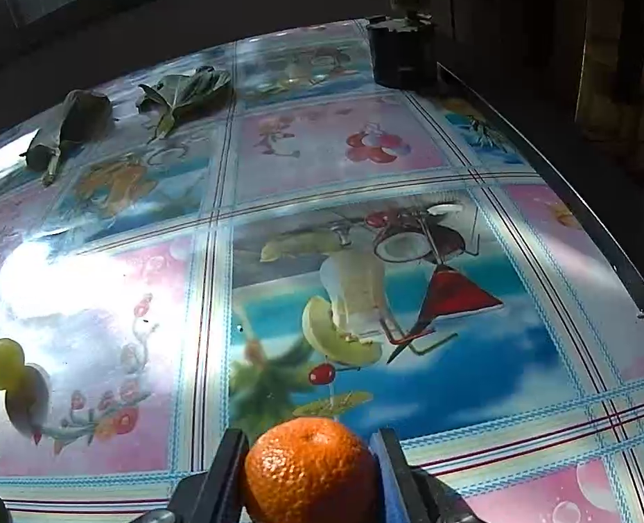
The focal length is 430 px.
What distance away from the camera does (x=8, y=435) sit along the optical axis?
14.2cm

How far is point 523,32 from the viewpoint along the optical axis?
3.665 ft

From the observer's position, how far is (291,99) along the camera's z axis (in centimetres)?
34.9

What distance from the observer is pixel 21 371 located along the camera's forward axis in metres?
0.162

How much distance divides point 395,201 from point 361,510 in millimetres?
157

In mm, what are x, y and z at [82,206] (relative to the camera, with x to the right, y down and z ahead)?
(-171, -46, 274)

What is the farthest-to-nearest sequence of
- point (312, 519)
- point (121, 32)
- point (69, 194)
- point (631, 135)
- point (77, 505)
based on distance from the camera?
point (631, 135) > point (121, 32) > point (69, 194) > point (77, 505) > point (312, 519)

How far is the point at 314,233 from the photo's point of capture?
205mm

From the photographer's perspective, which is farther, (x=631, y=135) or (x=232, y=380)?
(x=631, y=135)

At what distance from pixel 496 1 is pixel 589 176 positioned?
1.242 m

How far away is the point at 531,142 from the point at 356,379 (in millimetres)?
190

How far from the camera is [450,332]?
0.152m

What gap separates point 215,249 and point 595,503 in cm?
19.5

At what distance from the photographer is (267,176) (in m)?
0.253

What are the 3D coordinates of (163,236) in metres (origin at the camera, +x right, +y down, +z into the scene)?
(-0.087, -0.016, 0.224)

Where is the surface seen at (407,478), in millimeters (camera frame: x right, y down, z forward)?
(20, 48, 86)

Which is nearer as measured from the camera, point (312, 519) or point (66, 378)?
point (312, 519)

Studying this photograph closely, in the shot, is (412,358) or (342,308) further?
(342,308)

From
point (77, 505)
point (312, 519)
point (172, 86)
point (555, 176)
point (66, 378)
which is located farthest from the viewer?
point (172, 86)

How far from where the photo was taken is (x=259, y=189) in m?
0.243

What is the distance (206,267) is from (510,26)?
4.496 ft

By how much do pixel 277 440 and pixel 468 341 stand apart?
8.4cm

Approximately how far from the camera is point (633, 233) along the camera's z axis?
16.7 cm
